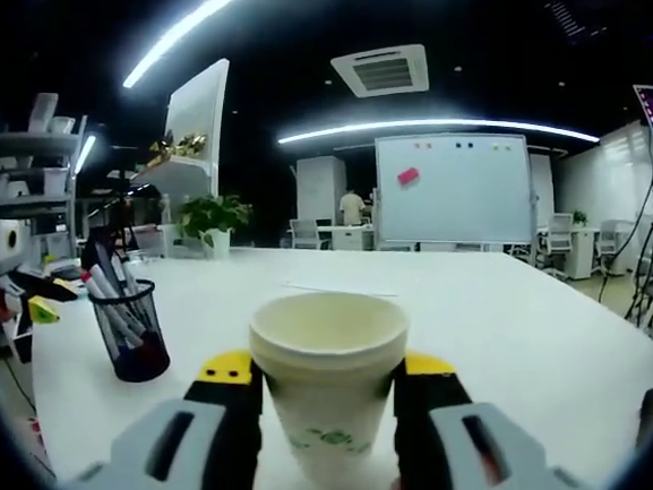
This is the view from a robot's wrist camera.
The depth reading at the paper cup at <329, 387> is 7 cm.
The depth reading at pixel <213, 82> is 124 cm.
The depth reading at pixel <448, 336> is 28 cm.
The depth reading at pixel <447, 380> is 7 cm.
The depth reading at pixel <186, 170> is 120 cm.
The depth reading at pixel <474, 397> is 15 cm.
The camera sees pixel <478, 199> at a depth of 106 cm.
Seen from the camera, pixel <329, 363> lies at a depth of 7 cm.
